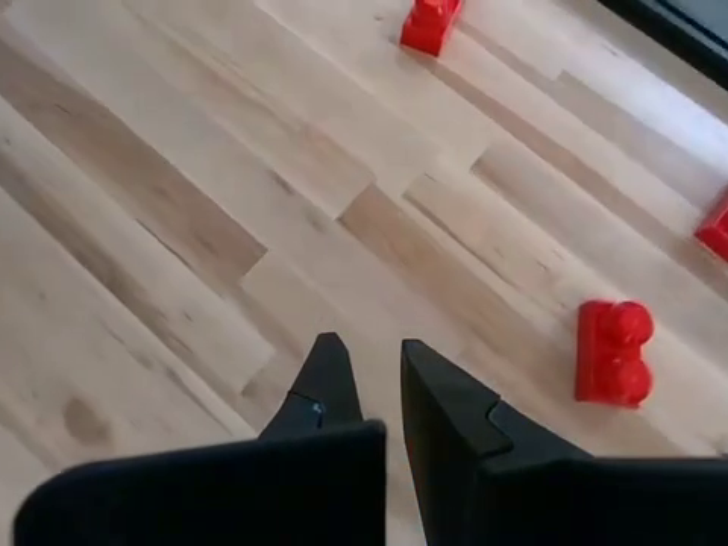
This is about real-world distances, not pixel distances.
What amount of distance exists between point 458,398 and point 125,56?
381mm

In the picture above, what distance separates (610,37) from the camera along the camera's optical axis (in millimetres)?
379

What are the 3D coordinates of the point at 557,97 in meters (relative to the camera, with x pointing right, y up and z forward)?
(0.143, 0.129, 0.364)

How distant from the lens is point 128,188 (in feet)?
1.091

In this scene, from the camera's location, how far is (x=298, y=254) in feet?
1.072

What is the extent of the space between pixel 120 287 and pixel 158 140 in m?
0.106

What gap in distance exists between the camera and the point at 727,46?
0.371 metres

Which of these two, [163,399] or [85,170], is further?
[85,170]

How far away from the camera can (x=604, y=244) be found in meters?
0.338

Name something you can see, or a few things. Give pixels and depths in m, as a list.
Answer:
- red block (613, 352): 0.290 m

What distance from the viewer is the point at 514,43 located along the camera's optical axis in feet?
1.227

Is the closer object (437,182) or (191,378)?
(191,378)

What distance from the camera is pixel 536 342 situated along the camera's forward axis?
319 millimetres

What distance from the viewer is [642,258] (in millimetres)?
336

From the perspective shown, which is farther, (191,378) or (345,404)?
(191,378)

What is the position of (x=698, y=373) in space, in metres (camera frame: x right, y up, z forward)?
(0.216, -0.065, 0.318)

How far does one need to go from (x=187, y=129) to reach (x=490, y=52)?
0.230 m
